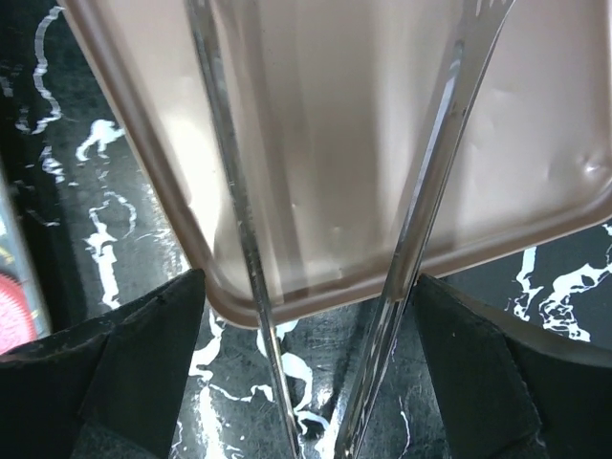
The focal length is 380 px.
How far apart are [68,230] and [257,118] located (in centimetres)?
9.5

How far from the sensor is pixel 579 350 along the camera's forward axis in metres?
0.077

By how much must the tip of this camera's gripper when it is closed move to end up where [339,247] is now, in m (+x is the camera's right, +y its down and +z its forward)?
(0.015, -0.013, 0.014)

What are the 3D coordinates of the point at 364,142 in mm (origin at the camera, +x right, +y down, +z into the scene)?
(22, -37, 149)

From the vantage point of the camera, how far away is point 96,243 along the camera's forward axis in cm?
16.1

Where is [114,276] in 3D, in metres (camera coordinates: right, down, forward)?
(-0.087, 0.019, 0.166)

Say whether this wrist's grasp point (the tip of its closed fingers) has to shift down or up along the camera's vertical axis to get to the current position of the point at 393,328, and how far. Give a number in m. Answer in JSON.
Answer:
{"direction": "down", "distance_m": 0.026}

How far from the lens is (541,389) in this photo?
6.6cm

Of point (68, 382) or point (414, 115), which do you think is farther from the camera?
point (414, 115)

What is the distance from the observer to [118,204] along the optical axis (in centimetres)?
15.6

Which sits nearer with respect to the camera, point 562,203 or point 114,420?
point 114,420

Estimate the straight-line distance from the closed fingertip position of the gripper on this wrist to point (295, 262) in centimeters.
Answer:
1.8

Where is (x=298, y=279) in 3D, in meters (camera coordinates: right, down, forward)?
(-0.005, 0.021, 0.168)

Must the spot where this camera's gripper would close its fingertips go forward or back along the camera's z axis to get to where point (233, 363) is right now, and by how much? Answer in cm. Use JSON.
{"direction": "forward", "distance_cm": 3.3}

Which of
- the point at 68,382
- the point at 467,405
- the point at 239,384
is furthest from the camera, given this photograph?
the point at 239,384

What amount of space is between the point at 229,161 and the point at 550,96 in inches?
5.09

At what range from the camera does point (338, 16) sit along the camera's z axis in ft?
0.443

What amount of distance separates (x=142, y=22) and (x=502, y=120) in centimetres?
14.2

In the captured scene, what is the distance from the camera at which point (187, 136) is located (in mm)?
146

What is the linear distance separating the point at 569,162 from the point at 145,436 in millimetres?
182

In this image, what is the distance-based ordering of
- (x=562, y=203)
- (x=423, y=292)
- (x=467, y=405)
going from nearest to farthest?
(x=467, y=405)
(x=423, y=292)
(x=562, y=203)

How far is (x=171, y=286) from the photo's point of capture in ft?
0.419

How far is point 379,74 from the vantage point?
142 mm

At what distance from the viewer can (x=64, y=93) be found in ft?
0.463

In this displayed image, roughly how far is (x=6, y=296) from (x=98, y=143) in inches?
2.98

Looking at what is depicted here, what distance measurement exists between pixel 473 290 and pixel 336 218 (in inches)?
2.91

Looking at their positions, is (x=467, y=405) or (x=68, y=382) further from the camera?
(x=467, y=405)
